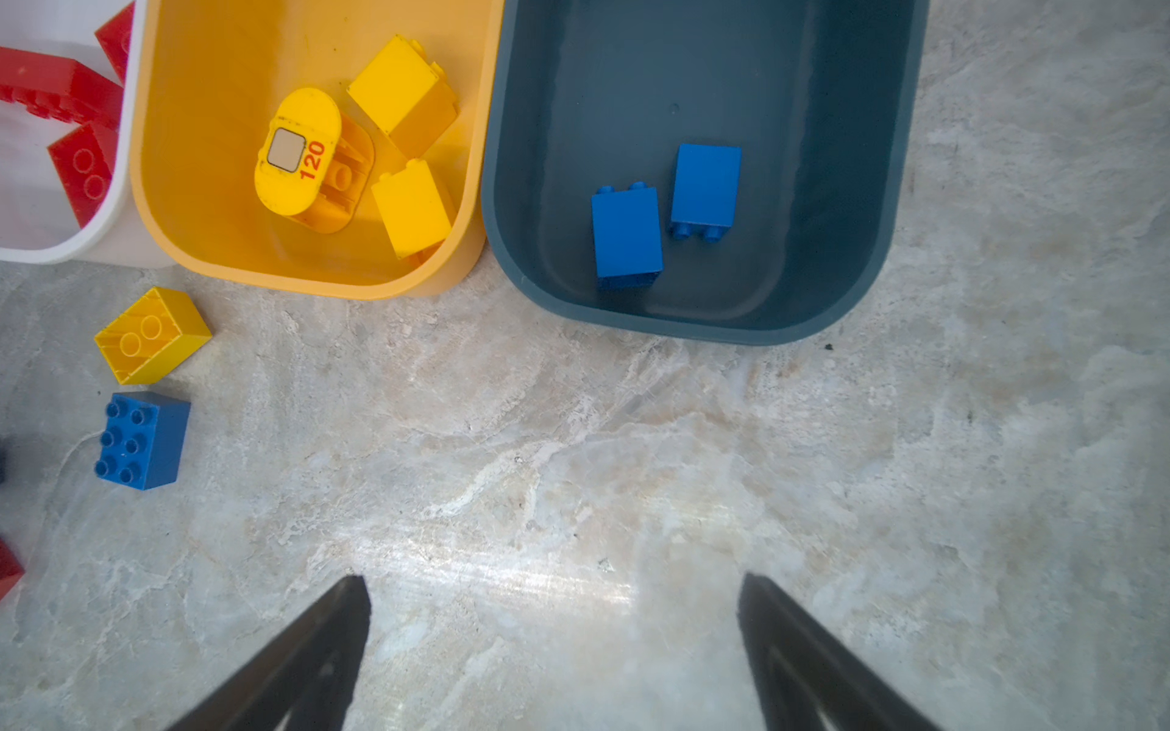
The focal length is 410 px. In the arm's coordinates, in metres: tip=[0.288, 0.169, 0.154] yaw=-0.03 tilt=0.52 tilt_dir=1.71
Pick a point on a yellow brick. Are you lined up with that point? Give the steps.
Yellow brick: pixel (412, 196)
Where the gripper would land: (574, 470)
Gap right in the picture ≈ -0.080 m
Gap up in the picture ≈ 0.136 m
Picture right, in the arm's axes = (cos(yaw), sin(yaw)) = (cos(-0.03), sin(-0.03)) = (1.000, -0.030)
Picture up, in the arm's axes = (-sin(yaw), cos(yaw)) = (0.030, 1.000)
Move = gap right × picture right + gap up × picture up = -0.080 × (1.000, -0.030) + 0.136 × (0.030, 1.000) = (-0.076, 0.138) m
New position = tip + move = (0.288, 0.169) + (-0.076, 0.138) = (0.212, 0.307) m
Length of the move = √((-0.076)² + 0.138²) = 0.158 m
Lined up (within 0.02 m)? 0.158 ≥ 0.02, so no
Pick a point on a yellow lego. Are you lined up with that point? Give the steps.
Yellow lego: pixel (156, 333)
Where the gripper would land: (574, 470)
Gap right in the picture ≈ -0.239 m
Gap up in the picture ≈ 0.075 m
Picture right, in the arm's axes = (cos(yaw), sin(yaw)) = (cos(-0.03), sin(-0.03)) = (1.000, -0.030)
Picture up, in the arm's axes = (-sin(yaw), cos(yaw)) = (0.030, 1.000)
Move = gap right × picture right + gap up × picture up = -0.239 × (1.000, -0.030) + 0.075 × (0.030, 1.000) = (-0.237, 0.082) m
New position = tip + move = (0.288, 0.169) + (-0.237, 0.082) = (0.051, 0.251) m
Length of the move = √((-0.237)² + 0.082²) = 0.251 m
Lined up (within 0.02 m)? 0.251 ≥ 0.02, so no
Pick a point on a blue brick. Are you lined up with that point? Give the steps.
Blue brick: pixel (627, 226)
Where the gripper would land: (574, 470)
Gap right in the picture ≈ 0.027 m
Gap up in the picture ≈ 0.118 m
Picture right, in the arm's axes = (cos(yaw), sin(yaw)) = (cos(-0.03), sin(-0.03)) = (1.000, -0.030)
Picture up, in the arm's axes = (-sin(yaw), cos(yaw)) = (0.030, 1.000)
Move = gap right × picture right + gap up × picture up = 0.027 × (1.000, -0.030) + 0.118 × (0.030, 1.000) = (0.031, 0.117) m
New position = tip + move = (0.288, 0.169) + (0.031, 0.117) = (0.319, 0.286) m
Length of the move = √(0.031² + 0.117²) = 0.121 m
Lined up (within 0.02 m)? 0.121 ≥ 0.02, so no
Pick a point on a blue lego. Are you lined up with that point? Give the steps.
Blue lego: pixel (144, 432)
Where the gripper would land: (574, 470)
Gap right in the picture ≈ -0.250 m
Gap up in the picture ≈ 0.021 m
Picture right, in the arm's axes = (cos(yaw), sin(yaw)) = (cos(-0.03), sin(-0.03)) = (1.000, -0.030)
Picture up, in the arm's axes = (-sin(yaw), cos(yaw)) = (0.030, 1.000)
Move = gap right × picture right + gap up × picture up = -0.250 × (1.000, -0.030) + 0.021 × (0.030, 1.000) = (-0.249, 0.029) m
New position = tip + move = (0.288, 0.169) + (-0.249, 0.029) = (0.039, 0.198) m
Length of the move = √((-0.249)² + 0.029²) = 0.251 m
Lined up (within 0.02 m)? 0.251 ≥ 0.02, so no
